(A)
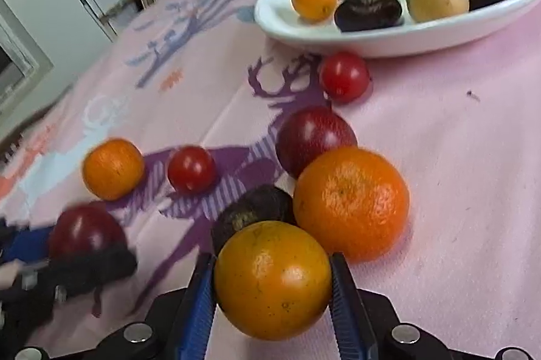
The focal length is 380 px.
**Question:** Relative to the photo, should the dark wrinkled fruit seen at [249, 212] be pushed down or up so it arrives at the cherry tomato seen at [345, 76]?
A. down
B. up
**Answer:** B.

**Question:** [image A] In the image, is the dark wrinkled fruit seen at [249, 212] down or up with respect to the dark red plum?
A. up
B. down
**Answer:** B.

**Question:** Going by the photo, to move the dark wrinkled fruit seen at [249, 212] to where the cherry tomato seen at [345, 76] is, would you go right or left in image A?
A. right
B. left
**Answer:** A.

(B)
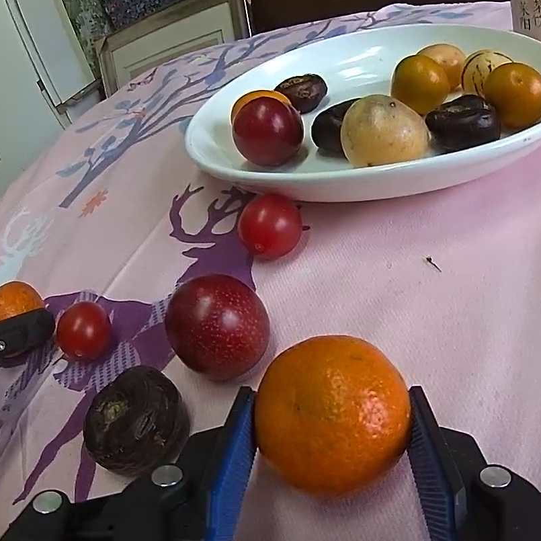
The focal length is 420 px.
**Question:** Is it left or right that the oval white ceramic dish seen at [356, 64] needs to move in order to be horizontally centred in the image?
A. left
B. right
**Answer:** A.

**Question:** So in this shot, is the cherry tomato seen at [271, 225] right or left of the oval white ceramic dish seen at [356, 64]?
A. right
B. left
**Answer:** B.

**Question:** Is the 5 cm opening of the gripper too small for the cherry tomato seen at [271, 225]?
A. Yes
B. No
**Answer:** B.

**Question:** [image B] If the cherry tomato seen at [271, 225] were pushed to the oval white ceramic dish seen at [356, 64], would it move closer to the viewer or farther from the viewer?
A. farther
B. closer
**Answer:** A.

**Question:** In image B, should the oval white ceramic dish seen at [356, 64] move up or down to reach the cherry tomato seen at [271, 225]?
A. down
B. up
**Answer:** A.

